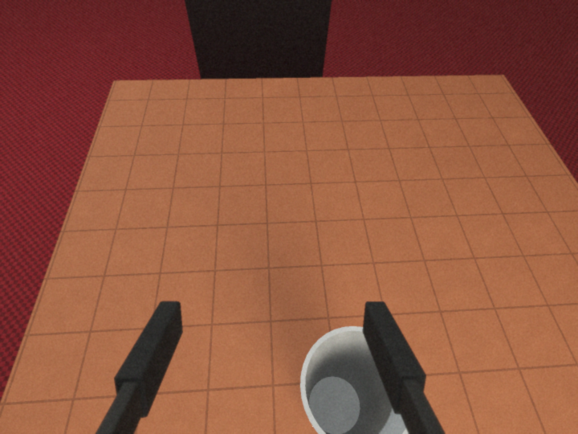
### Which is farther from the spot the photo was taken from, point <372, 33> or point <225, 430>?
point <372, 33>

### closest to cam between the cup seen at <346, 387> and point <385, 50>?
cup seen at <346, 387>

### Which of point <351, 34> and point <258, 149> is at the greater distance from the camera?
point <351, 34>

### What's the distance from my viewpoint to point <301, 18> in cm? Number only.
144

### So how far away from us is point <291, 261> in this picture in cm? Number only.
38

